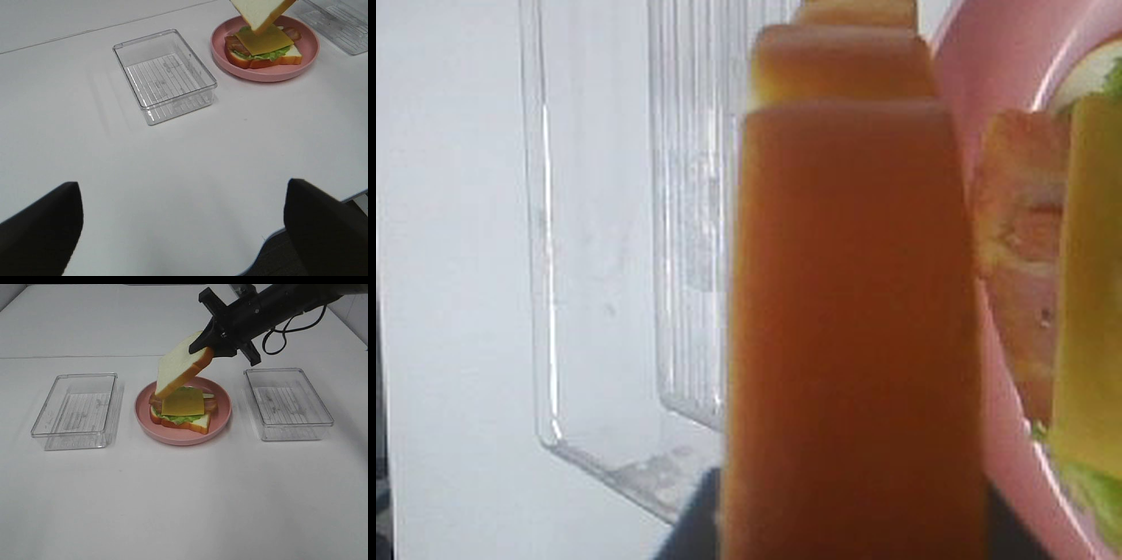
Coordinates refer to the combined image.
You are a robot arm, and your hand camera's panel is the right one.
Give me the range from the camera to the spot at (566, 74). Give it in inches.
17.0
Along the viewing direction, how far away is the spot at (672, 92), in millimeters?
423
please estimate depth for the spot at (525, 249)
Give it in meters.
0.548
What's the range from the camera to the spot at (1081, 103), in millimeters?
227
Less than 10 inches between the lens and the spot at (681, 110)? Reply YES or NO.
NO
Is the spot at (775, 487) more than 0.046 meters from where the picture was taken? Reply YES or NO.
YES
